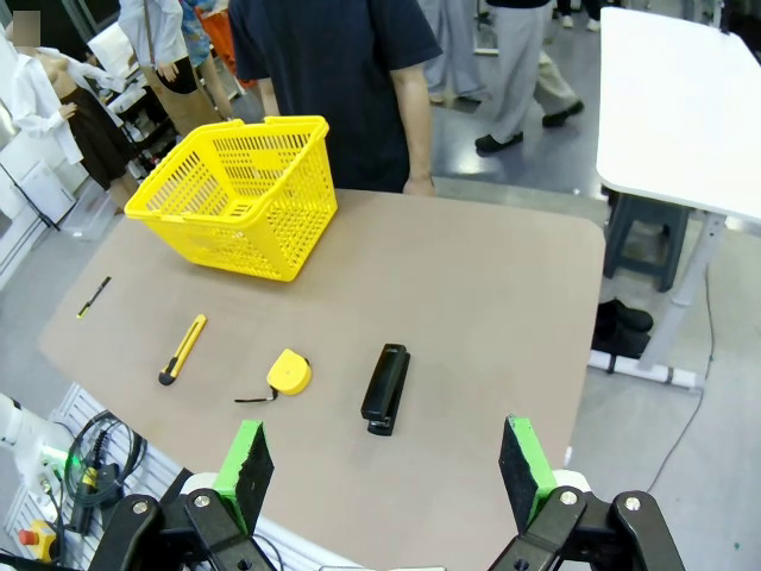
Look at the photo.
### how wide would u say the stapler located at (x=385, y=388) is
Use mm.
~42 mm

